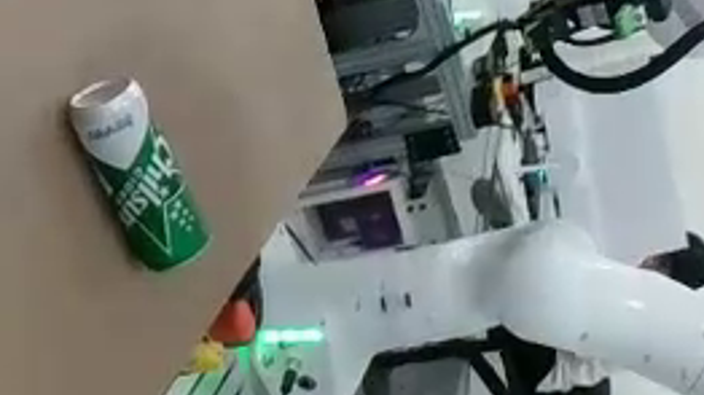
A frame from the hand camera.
Hey, how wide's the green can at pixel <141, 178>?

Approx. 0.056 m

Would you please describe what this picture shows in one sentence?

A green and white drink can lies on a plain brown surface, with a white robot arm, cables and other equipment in a cluttered workspace beyond it.

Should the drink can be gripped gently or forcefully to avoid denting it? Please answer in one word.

Gently

Okay, and how long is the green can at pixel <141, 178>?

Approx. 0.142 m

Looking at this photo, what's the depth of the green can at pixel <141, 178>?

Approx. 0.639 m

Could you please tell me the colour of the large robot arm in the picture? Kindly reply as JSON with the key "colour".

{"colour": "white"}

